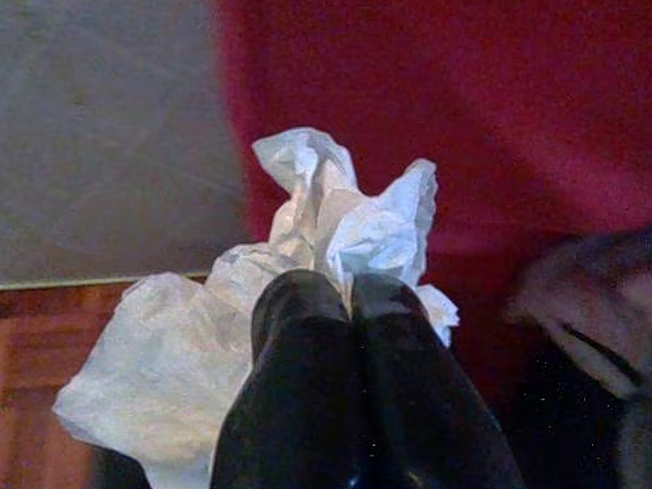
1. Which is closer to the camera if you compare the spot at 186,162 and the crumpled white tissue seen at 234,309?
The crumpled white tissue seen at 234,309
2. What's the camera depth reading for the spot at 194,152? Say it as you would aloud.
Fifty centimetres
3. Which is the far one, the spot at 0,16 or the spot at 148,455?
The spot at 0,16
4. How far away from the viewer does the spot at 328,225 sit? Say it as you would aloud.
Eleven centimetres
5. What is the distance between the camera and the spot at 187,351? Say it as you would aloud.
Eleven centimetres
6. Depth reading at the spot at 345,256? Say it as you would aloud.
Ten centimetres
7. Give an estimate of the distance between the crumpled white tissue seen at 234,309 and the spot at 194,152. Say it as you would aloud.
Forty-two centimetres
